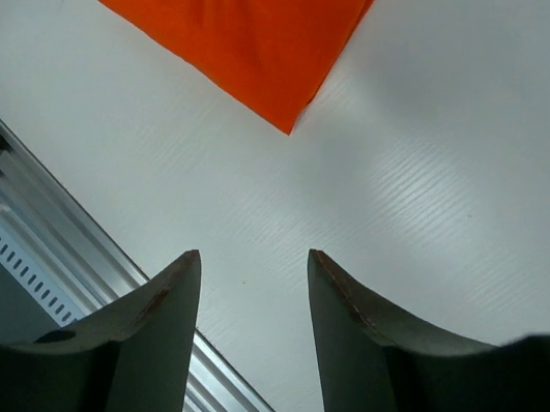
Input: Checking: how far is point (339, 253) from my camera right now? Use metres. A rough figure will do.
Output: Close to 0.35 m.
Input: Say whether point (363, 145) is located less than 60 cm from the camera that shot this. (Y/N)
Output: Y.
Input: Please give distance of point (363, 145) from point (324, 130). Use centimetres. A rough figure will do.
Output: Looks like 3 cm.
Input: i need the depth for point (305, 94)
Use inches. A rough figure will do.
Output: 12 in.
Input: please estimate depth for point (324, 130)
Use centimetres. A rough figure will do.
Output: It's roughly 33 cm from the lens.
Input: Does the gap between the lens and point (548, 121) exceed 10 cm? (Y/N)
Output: Y.
